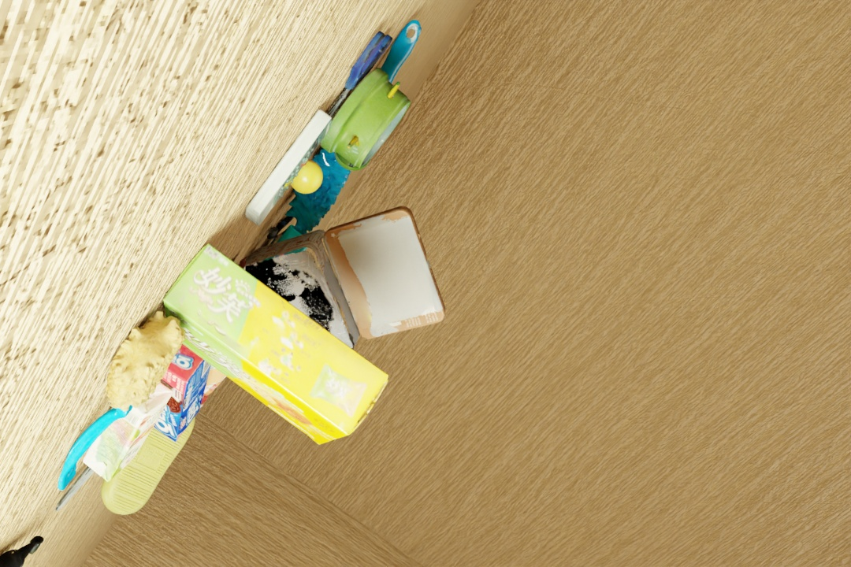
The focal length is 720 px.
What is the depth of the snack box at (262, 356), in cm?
71.0
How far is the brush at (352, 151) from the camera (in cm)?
100.2
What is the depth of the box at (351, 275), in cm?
103.4
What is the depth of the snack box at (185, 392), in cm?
85.9
